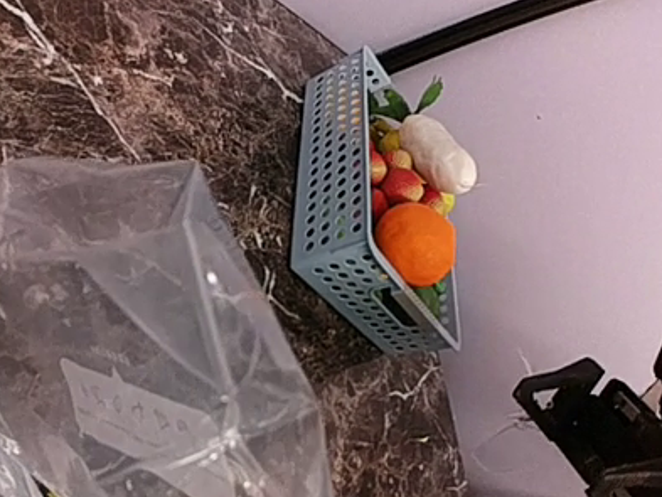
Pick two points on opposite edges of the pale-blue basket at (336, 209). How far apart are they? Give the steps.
Actual size ≈ 31.6 cm
Edge pixels: (308, 81), (402, 352)
Apparent size = √((402 - 308)² + (352 - 81)²) = 287 px
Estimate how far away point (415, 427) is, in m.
0.660
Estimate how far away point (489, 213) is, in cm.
82.9
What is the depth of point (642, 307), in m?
0.727
